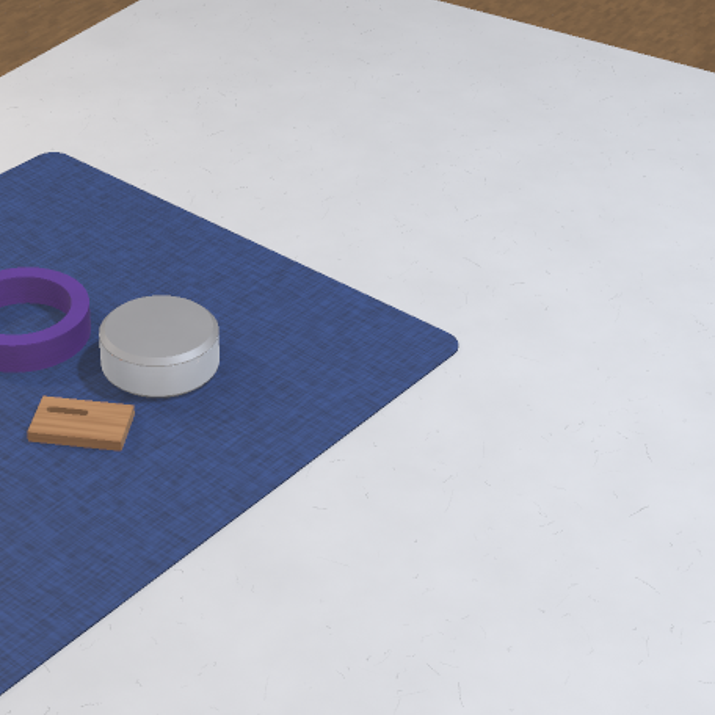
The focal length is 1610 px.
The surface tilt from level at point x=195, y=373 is 90°.
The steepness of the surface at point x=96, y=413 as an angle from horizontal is 0°.
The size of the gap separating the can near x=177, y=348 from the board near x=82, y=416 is 17 mm.
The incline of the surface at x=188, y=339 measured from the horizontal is 0°.
